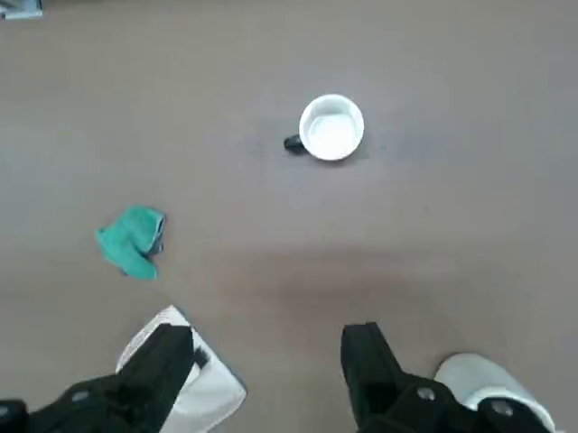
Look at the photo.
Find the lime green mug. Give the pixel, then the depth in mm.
I can't spot any lime green mug.
Locate a white mug and estimate the distance from the camera (mm).
(331,129), 583 mm
camera to the green cloth distance pls
Measure in mm.
620 mm
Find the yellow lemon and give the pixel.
This image doesn't seem to have a yellow lemon in it.
What's the depth of the spot at pixel (328,175) in this frame (mm)?
608 mm
